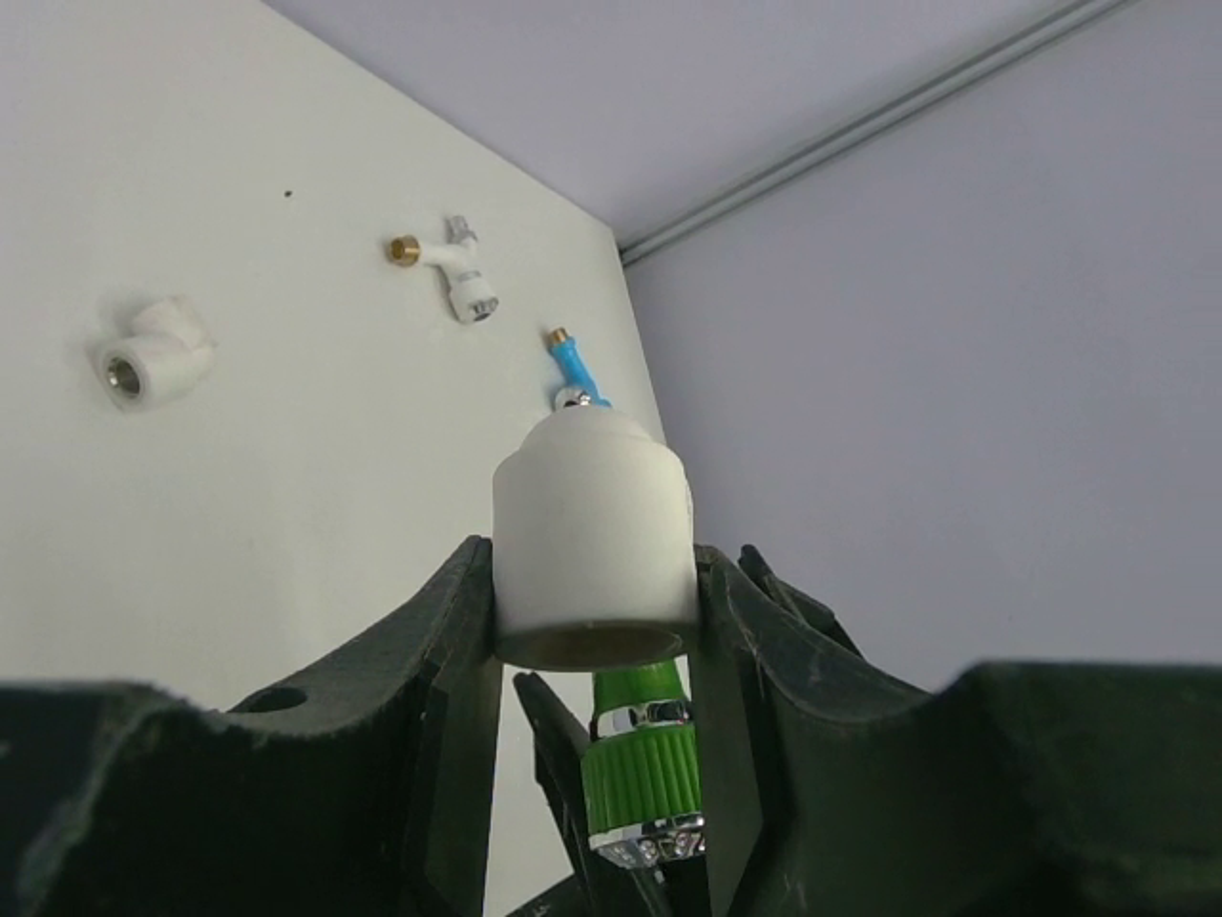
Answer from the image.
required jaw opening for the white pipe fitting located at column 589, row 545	3.4cm
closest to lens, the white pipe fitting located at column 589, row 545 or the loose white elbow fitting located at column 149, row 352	the white pipe fitting
